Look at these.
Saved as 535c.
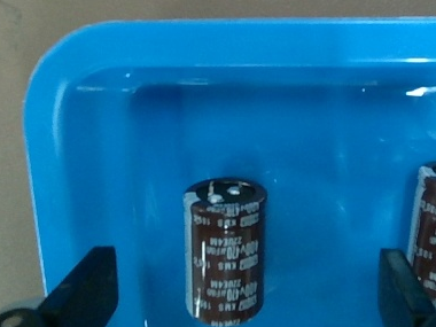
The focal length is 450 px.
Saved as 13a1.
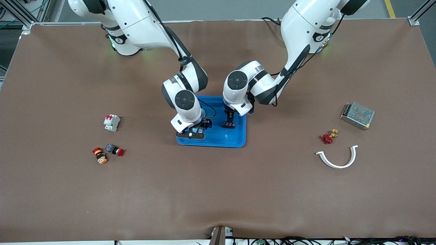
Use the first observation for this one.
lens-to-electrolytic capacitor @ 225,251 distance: 6 inches
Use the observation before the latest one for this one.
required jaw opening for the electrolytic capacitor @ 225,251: 1 inch
